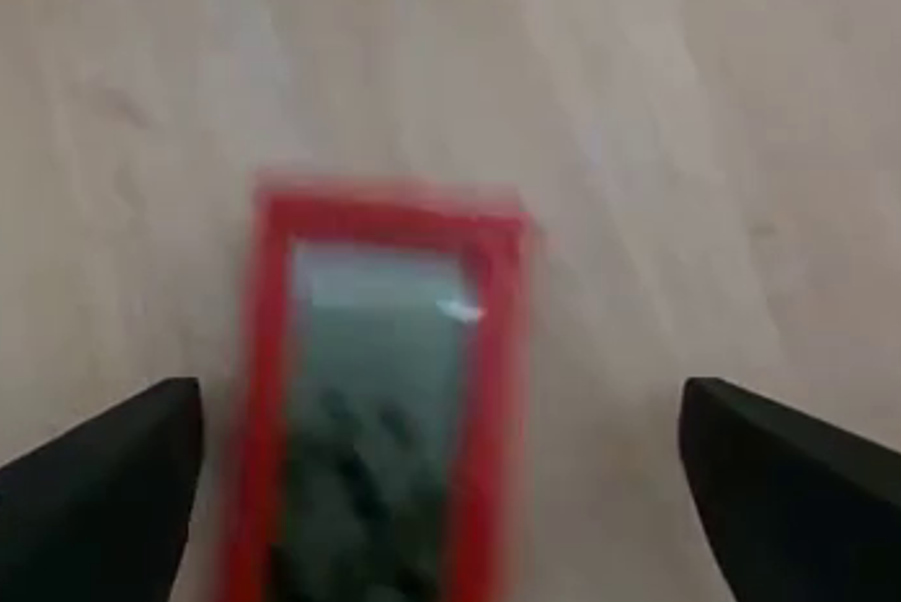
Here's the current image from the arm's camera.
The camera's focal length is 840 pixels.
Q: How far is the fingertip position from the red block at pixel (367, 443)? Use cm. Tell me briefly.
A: The red block at pixel (367, 443) lies roughly 1.0 cm from the fingertips.
